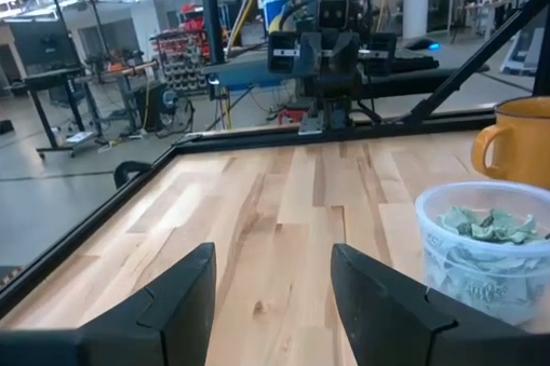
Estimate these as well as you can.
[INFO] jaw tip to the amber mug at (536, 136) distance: 15.8 inches
